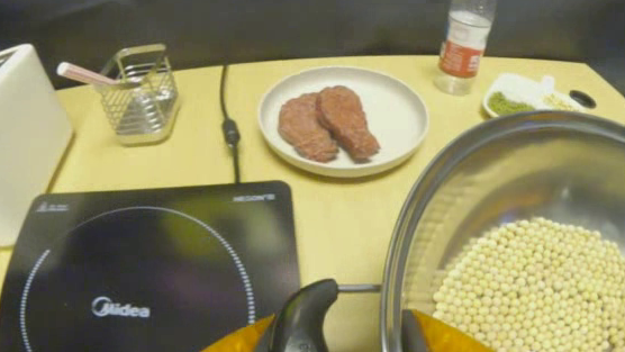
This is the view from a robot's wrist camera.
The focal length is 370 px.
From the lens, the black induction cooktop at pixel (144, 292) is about 247mm away.
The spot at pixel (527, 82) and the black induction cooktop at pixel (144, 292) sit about 613mm from each other.
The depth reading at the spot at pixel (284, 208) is 311mm.
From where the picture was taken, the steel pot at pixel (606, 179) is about 209mm away.
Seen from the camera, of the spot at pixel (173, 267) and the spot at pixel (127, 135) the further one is the spot at pixel (127, 135).
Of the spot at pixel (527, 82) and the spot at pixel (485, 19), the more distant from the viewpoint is the spot at pixel (527, 82).
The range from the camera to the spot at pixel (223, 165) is 418mm.
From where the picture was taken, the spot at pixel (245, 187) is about 329mm away.
